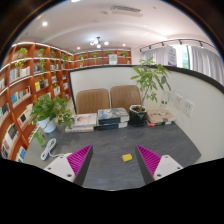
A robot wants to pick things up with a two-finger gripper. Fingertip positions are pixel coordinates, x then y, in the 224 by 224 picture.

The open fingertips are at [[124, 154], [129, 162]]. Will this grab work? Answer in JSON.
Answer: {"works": true}

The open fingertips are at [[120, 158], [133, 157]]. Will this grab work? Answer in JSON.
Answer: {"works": true}

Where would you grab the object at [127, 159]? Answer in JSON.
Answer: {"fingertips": [[121, 159], [133, 156]]}

